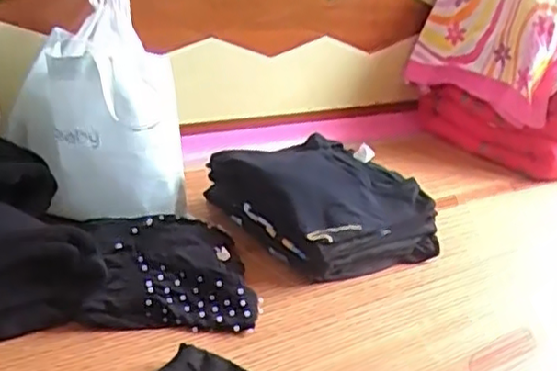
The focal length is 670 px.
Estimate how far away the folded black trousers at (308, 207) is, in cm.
112.1
